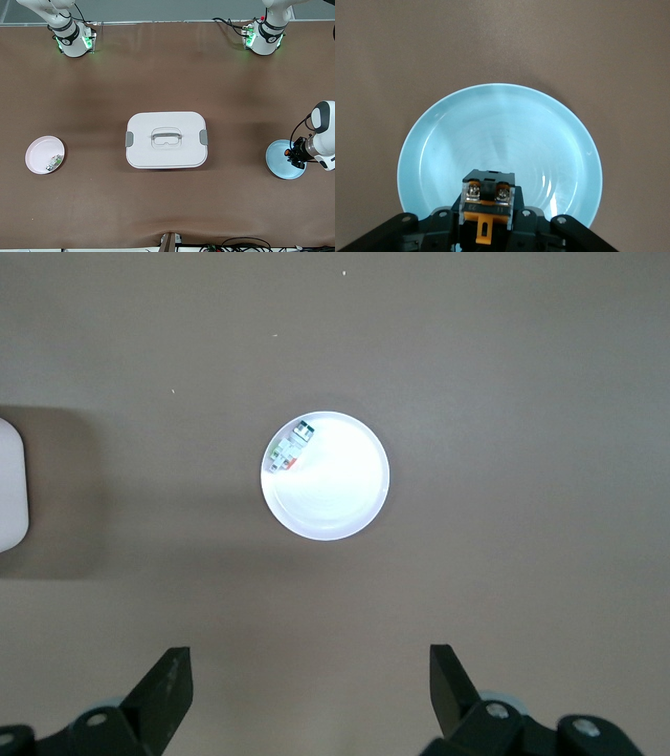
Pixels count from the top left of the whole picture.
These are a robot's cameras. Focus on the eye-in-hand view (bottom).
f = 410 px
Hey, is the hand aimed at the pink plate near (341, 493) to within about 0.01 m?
No
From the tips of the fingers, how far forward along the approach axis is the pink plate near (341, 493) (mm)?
440 mm
